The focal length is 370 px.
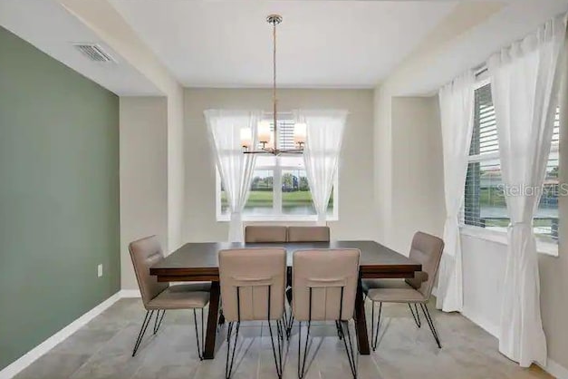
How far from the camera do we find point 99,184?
12.7ft

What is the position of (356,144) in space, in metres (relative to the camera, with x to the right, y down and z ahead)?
(1.00, -0.62, 5.07)

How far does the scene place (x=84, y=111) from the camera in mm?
3557

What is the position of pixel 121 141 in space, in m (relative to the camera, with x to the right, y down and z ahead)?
(-1.92, -0.56, 4.37)

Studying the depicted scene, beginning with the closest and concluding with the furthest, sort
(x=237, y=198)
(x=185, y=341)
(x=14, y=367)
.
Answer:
(x=14, y=367) < (x=185, y=341) < (x=237, y=198)

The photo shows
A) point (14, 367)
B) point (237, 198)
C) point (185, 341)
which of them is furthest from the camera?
point (237, 198)

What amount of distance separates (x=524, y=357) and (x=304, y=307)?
1.61 metres

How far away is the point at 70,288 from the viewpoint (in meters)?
3.29

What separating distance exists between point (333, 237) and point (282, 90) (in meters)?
2.13

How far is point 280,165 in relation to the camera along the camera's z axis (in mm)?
5179

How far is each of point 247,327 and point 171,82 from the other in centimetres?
296

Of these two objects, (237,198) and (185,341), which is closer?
(185,341)

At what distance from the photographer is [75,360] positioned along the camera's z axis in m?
2.79

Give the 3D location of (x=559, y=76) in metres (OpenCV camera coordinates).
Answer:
(1.82, -0.75, 2.45)

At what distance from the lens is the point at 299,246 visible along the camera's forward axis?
3.47 m

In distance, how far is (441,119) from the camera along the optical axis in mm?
4040

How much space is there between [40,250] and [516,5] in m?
3.73

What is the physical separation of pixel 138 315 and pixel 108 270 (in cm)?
66

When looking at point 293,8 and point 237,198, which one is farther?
point 237,198

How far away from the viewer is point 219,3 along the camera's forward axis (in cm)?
274

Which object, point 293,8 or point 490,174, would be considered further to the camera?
point 490,174

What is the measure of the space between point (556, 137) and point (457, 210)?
51.3 inches

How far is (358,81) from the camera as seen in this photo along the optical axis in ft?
15.4
